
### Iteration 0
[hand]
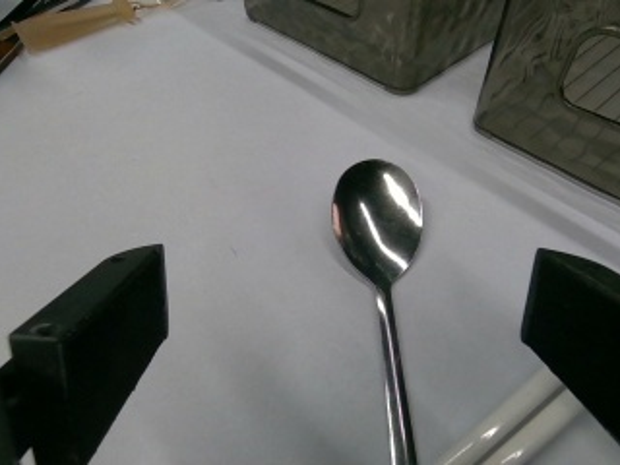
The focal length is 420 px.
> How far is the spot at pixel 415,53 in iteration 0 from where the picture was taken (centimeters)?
21.4 cm.
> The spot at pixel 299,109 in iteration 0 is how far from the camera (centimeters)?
22.8 cm.

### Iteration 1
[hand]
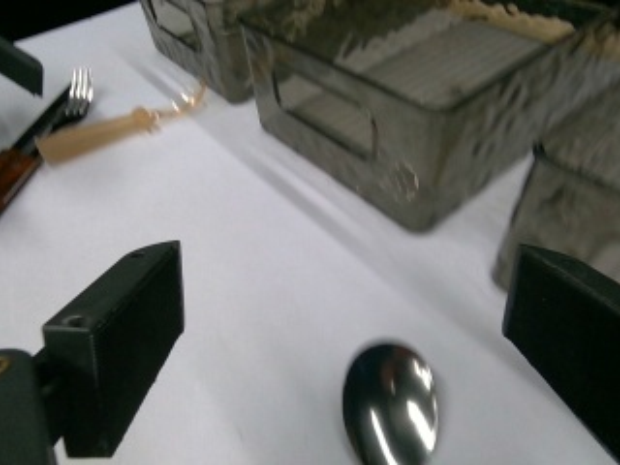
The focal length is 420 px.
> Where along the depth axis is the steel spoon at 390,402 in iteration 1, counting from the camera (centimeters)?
15.6 cm.
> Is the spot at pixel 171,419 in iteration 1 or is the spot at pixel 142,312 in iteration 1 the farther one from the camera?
The spot at pixel 171,419 in iteration 1.
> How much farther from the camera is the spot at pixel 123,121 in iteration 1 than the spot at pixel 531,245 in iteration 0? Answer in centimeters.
14.0 cm.
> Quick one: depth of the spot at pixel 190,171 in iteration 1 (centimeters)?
27.8 cm.
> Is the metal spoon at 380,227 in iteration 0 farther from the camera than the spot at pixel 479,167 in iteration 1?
Nope.
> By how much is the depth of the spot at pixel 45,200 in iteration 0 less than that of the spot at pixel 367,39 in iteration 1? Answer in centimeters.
13.5 cm.
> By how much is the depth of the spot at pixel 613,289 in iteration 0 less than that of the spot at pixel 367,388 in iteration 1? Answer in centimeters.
8.3 cm.
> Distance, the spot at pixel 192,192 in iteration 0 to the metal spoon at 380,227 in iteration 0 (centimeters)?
8.8 cm.
